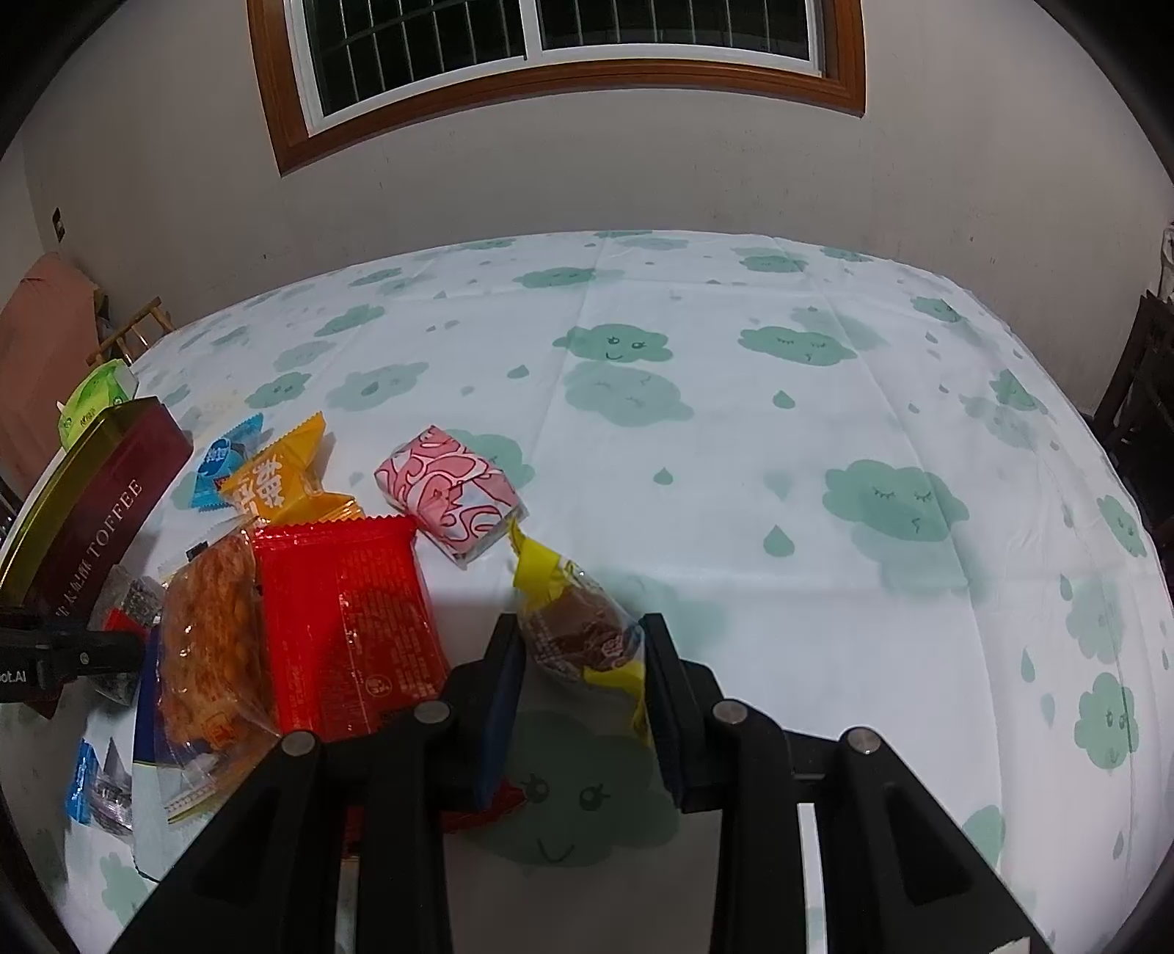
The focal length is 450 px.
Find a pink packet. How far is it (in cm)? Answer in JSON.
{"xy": [462, 501], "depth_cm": 14.3}
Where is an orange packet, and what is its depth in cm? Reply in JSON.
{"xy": [275, 485], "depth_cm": 14.9}
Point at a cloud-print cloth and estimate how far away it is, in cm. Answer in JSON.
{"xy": [808, 455], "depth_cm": 17.1}
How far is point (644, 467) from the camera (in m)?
0.175
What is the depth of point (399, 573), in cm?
13.7
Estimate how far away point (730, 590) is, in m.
0.136
